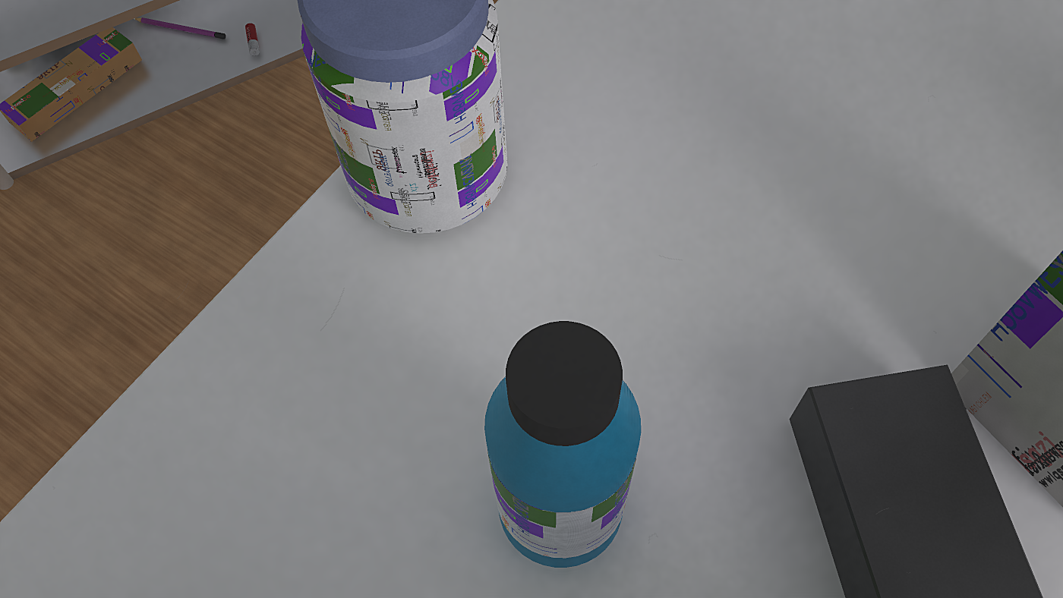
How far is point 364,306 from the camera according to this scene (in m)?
0.390

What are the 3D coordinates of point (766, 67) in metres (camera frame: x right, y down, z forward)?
(0.109, -0.108, 0.446)

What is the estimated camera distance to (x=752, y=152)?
42.3cm

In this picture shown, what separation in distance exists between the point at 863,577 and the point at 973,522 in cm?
4.0

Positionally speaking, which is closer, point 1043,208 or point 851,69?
point 1043,208

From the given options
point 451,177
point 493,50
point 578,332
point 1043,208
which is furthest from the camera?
point 1043,208

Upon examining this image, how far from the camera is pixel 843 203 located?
409 millimetres

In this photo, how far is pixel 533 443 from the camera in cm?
25.5

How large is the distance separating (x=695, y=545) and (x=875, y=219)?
0.162m

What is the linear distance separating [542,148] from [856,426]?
182 mm

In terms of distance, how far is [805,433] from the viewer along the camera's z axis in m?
0.347

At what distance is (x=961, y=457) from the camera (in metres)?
0.322

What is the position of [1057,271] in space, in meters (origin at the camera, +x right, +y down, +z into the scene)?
(0.158, -0.008, 0.287)

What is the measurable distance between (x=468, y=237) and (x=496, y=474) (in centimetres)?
14.6

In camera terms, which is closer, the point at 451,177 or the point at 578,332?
the point at 578,332

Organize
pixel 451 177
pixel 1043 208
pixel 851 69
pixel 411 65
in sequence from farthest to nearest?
1. pixel 851 69
2. pixel 1043 208
3. pixel 451 177
4. pixel 411 65

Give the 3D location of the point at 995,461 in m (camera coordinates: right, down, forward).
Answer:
(0.171, 0.060, 0.354)

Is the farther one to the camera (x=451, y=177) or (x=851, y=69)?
(x=851, y=69)

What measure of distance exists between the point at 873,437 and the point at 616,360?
5.01 inches

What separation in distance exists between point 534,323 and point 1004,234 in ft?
0.660

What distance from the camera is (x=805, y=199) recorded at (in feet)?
1.346

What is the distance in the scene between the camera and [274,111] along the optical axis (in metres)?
1.316

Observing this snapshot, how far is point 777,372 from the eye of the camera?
0.373m
